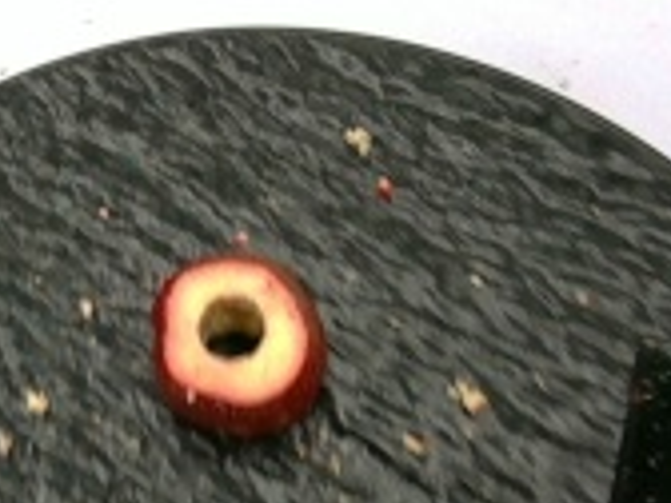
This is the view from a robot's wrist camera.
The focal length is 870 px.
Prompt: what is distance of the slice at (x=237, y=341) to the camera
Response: 144 millimeters

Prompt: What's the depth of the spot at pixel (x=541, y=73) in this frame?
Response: 197 millimeters

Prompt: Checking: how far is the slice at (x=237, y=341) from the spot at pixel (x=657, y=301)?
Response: 69 millimeters

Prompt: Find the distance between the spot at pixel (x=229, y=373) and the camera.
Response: 137 millimeters

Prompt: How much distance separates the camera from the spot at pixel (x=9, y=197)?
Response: 164 millimeters

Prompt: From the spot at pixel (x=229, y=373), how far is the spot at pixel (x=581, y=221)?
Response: 67 millimeters

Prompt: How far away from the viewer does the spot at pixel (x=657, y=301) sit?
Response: 155 millimeters

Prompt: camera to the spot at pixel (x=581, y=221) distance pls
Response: 161 millimeters

